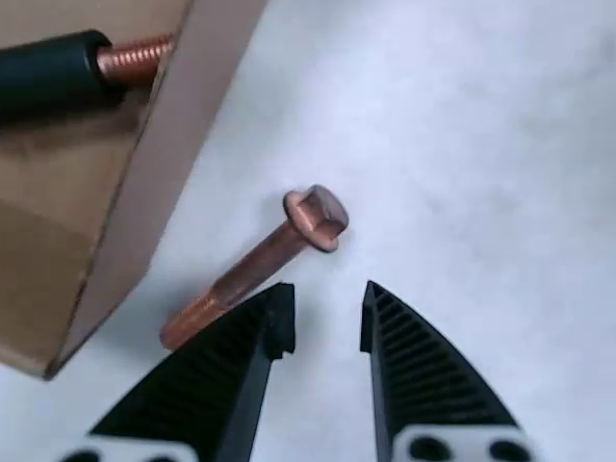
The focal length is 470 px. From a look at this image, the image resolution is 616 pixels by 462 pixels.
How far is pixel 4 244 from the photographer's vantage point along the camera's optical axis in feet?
0.43

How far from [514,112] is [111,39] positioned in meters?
0.11

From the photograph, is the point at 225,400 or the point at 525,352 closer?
the point at 225,400

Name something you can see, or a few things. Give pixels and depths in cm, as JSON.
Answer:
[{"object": "copper bolt", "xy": [264, 262], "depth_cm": 13.9}, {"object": "cardboard box", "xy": [159, 181], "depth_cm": 11.6}]

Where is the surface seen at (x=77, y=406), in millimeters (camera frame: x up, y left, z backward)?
(-65, 86, -177)

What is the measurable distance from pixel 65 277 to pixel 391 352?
0.09m

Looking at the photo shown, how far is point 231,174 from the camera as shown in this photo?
0.14 meters

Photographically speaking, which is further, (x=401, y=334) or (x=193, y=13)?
(x=401, y=334)

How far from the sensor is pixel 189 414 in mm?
86

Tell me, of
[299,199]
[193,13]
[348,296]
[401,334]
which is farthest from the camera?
[348,296]

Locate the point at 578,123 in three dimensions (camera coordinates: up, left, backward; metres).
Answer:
(0.030, -0.075, -0.129)

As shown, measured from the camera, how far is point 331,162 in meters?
0.14

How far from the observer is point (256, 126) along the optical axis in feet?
0.45

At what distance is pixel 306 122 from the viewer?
0.14 m

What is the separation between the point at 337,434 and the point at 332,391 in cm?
1.8

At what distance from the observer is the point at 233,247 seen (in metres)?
0.15

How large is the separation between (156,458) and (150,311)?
94mm

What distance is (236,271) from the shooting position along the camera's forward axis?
0.14m
